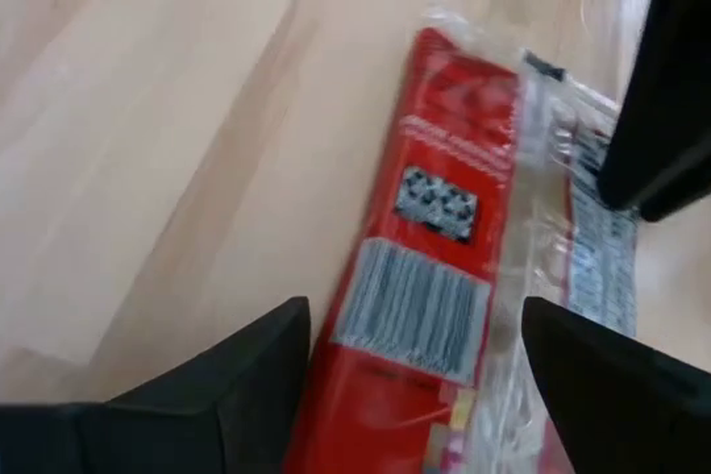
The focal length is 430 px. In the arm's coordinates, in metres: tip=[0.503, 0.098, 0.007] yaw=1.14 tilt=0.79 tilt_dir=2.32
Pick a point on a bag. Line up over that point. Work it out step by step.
Bag: at (439, 263)
Going straight down, the gripper lands at: (421, 312)
Error right in the image ≈ 0.005 m
Error up in the image ≈ 0.013 m
Image right, in the arm's axes = (cos(yaw), sin(yaw)) = (cos(1.14), sin(1.14)) = (0.418, 0.909)
Image up, in the arm's axes = (-sin(yaw), cos(yaw)) = (-0.909, 0.418)
Move = error right × image right + error up × image up = 0.005 × (0.418, 0.909) + 0.013 × (-0.909, 0.418) = (-0.010, 0.010) m
New position = tip + move = (0.503, 0.098) + (-0.010, 0.010) = (0.493, 0.108) m
Length of the move = √((-0.010)² + 0.010²) = 0.014 m
Lined up before the move (within 0.02 m)? 0.014 < 0.02, so yes
